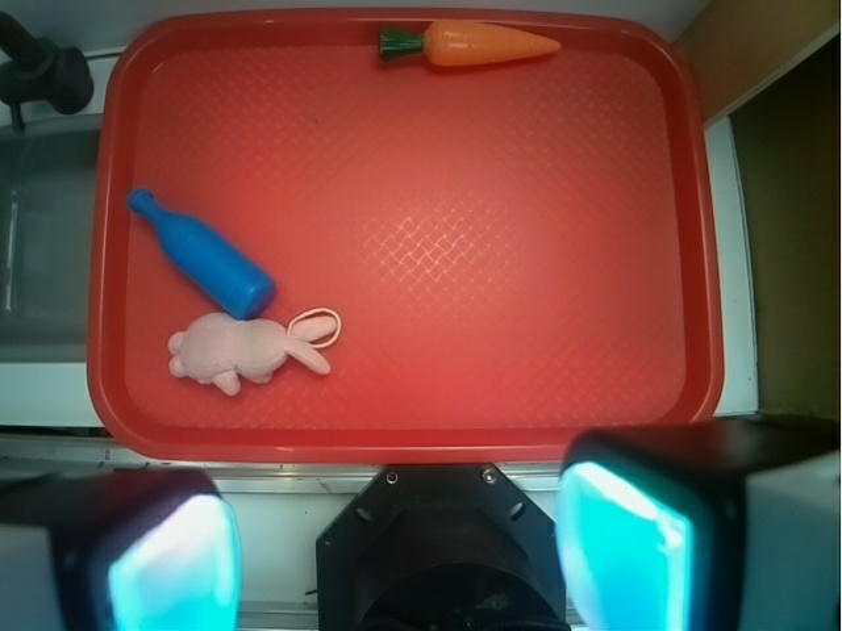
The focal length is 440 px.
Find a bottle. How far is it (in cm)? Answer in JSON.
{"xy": [204, 258], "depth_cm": 25.5}
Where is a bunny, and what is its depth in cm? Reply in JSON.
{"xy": [244, 347], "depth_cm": 24.8}
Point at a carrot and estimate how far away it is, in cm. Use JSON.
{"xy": [474, 44], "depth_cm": 28.1}
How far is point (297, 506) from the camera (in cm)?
27.2
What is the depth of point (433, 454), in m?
0.255
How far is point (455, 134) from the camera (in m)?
0.289
